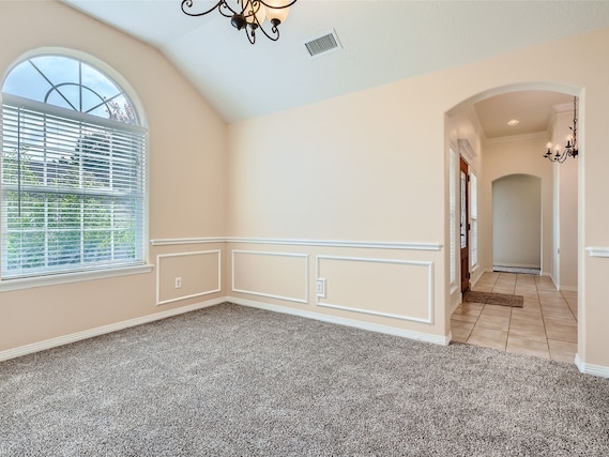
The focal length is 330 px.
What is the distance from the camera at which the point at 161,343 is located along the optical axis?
10.3 feet

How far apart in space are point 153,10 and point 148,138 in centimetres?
129

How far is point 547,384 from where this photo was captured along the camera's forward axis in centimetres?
232

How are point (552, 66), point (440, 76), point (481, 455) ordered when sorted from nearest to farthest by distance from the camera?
point (481, 455) → point (552, 66) → point (440, 76)

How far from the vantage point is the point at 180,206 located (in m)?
4.15

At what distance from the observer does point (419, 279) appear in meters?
3.22

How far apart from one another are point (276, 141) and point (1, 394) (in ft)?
11.4

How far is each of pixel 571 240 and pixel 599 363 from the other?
4017 millimetres

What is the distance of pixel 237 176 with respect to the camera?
4.68 meters

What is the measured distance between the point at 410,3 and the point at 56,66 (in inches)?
129

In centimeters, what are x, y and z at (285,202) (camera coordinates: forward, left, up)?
(420, 25, 33)

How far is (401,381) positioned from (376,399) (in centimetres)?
34

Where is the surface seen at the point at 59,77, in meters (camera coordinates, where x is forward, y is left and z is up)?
(3.15, 2.36, 1.45)

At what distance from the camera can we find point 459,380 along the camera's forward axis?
7.80ft

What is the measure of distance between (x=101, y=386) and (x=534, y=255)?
385 inches

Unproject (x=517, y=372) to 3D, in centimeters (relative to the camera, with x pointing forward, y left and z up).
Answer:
(250, -163, -110)

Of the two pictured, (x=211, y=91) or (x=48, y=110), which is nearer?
(x=48, y=110)

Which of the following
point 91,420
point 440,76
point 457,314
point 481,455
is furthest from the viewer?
point 457,314

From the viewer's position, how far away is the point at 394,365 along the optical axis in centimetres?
263

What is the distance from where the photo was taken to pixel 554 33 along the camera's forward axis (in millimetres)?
2552

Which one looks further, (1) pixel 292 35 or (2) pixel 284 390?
(1) pixel 292 35

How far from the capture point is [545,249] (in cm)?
728

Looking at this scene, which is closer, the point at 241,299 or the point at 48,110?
the point at 48,110
